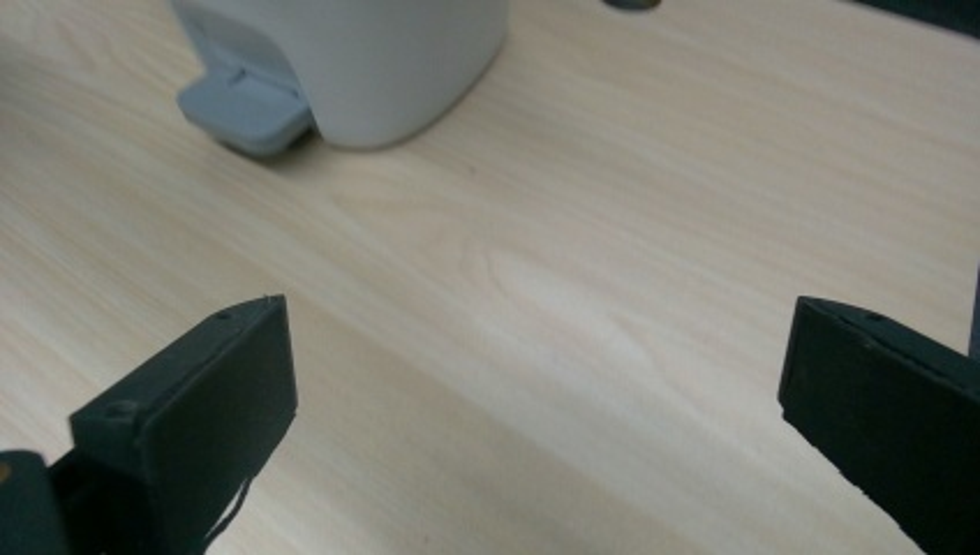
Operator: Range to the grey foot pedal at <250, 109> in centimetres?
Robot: 26.5
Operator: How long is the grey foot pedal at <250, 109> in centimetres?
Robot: 6.7
